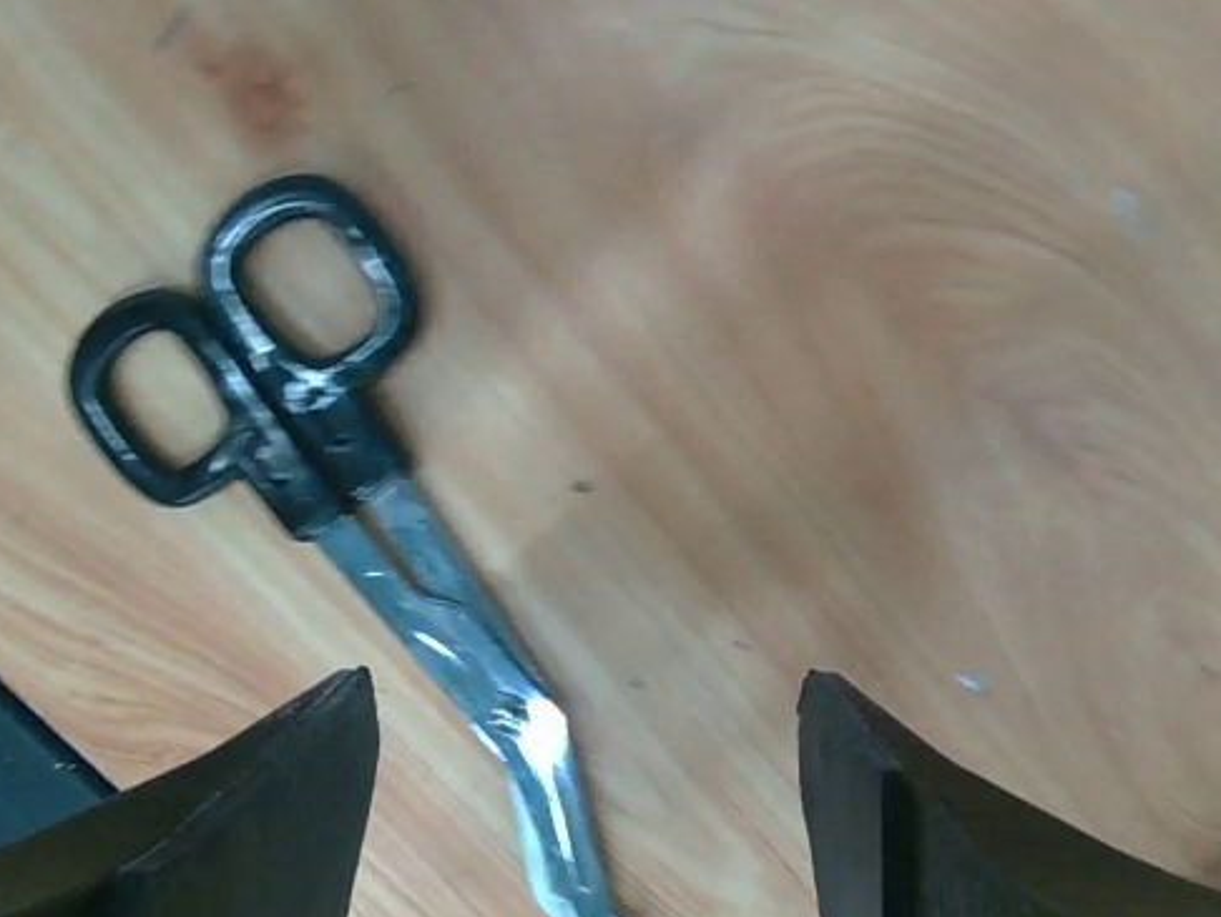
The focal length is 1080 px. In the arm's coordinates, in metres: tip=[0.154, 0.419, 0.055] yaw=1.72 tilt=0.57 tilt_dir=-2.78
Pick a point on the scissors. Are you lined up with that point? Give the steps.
Scissors: pixel (307, 445)
Where the gripper would land: (620, 608)
Error right in the image ≈ -0.052 m
Error up in the image ≈ 0.027 m
Image right, in the arm's axes = (cos(yaw), sin(yaw)) = (cos(1.72), sin(1.72)) = (-0.149, 0.989)
Image up, in the arm's axes = (-sin(yaw), cos(yaw)) = (-0.989, -0.149)
Move = error right × image right + error up × image up = -0.052 × (-0.149, 0.989) + 0.027 × (-0.989, -0.149) = (-0.019, -0.055) m
Target = tip + move = (0.154, 0.419) + (-0.019, -0.055) = (0.135, 0.364) m
Distance to move = √((-0.019)² + (-0.055)²) = 0.058 m
Lined up (within 0.02 m)? 0.058 ≥ 0.02, so no
